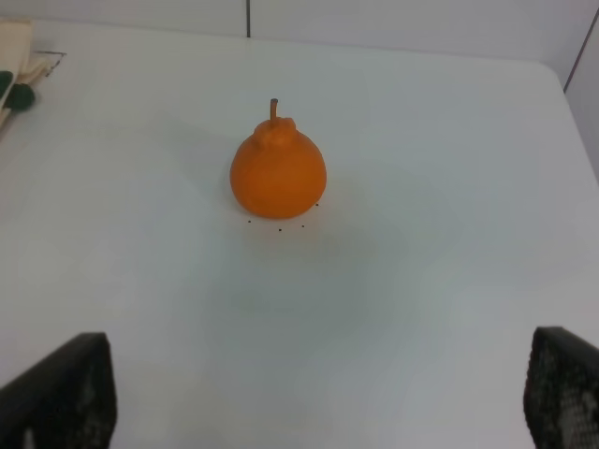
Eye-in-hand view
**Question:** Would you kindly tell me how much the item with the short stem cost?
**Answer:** I can't tell its price from the photo.

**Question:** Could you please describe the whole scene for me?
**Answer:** A rounded orange object with a narrower top and a short stem sits on a plain, pale surface, with a few tiny dark specks near its base. Dark, blurry shapes show at the lower left and lower right edges, likely the gripper's fingers. At the upper left edge, part of something beige and dark green is visible.

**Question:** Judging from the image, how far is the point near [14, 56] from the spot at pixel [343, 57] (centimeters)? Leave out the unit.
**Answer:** 36.2

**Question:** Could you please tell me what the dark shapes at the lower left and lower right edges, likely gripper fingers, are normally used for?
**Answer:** Grasping and holding objects.

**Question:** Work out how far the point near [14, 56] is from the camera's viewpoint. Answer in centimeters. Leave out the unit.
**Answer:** 59.6

